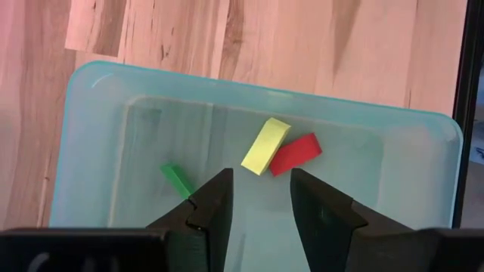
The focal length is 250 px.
The distance from the green eraser at pixel (172, 170) to the red eraser at pixel (301, 150) is 11.2cm.
To fit around the yellow eraser at pixel (273, 133), the fingers should spread 1.9cm.
From the look of it, the red eraser at pixel (301, 150) is 21.8cm from the camera.
From the look of it, the yellow eraser at pixel (273, 133) is 20.8cm from the camera.
From the lens, the green eraser at pixel (172, 170) is about 20.0cm away.
